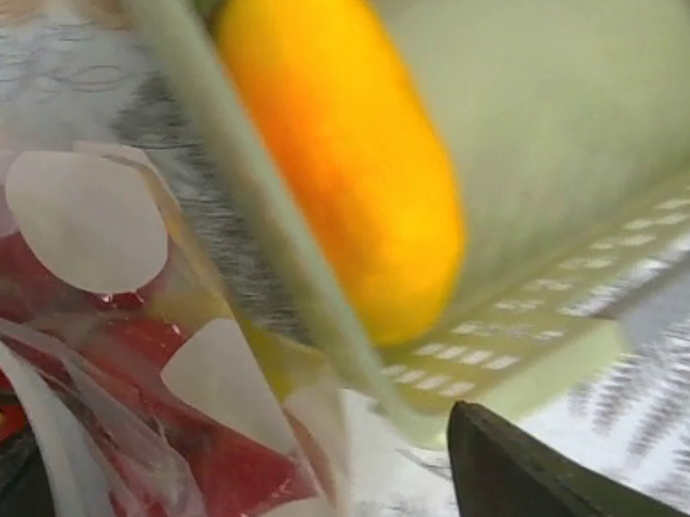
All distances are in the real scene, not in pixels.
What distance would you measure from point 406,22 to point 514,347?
129mm

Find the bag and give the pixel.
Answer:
(82, 221)

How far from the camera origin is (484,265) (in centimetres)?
28.3

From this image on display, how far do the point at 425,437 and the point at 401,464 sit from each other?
0.092 m

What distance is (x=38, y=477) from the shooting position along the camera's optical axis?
0.369ft

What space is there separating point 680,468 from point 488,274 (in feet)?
0.360

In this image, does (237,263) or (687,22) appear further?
(687,22)

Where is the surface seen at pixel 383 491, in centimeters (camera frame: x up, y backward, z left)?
(-8.3, -26.8, -1.3)

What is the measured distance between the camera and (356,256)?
21.8 centimetres

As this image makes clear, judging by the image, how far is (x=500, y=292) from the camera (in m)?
0.281

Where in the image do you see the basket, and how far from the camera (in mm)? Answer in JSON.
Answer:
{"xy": [578, 143], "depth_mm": 298}

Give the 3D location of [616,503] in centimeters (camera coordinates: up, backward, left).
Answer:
(-3.0, -9.4, -3.3)

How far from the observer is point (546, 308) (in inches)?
9.28

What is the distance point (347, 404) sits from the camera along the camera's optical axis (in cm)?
26.7

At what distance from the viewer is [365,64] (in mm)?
214

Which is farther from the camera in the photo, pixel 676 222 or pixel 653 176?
pixel 653 176

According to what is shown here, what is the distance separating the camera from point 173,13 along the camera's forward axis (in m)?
0.180

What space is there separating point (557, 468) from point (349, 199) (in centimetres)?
12.0
